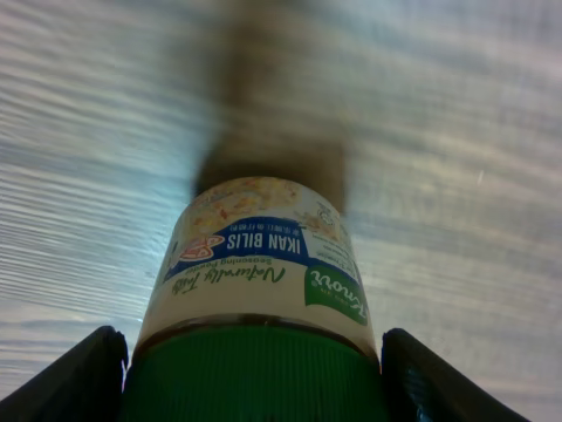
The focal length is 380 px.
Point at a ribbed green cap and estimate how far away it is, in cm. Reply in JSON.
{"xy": [239, 373], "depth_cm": 6.8}
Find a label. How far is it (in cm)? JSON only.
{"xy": [260, 259], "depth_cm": 9.0}
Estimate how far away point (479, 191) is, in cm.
14.4
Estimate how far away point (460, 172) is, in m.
0.140
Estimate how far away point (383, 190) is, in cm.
14.6
